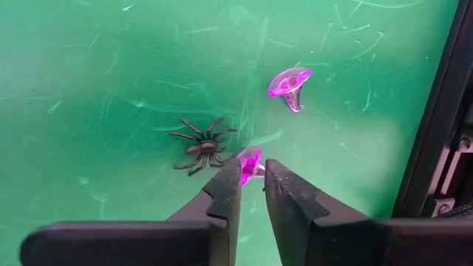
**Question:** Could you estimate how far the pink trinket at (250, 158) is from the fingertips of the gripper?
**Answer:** 0.8 in

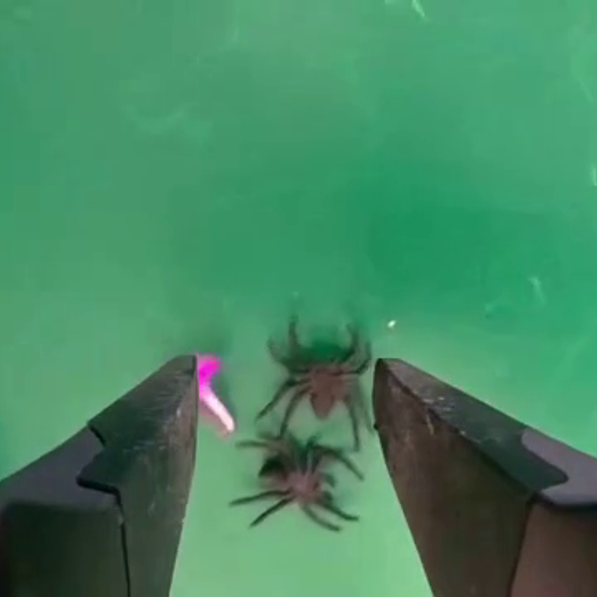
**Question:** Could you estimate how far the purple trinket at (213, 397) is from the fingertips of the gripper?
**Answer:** 1.5 in

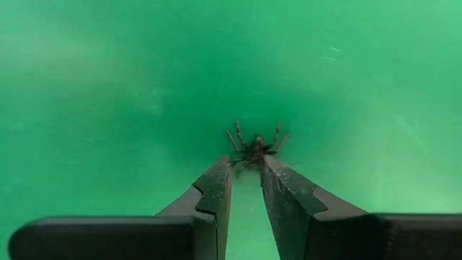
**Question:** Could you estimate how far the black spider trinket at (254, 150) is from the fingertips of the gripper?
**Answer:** 0.4 in

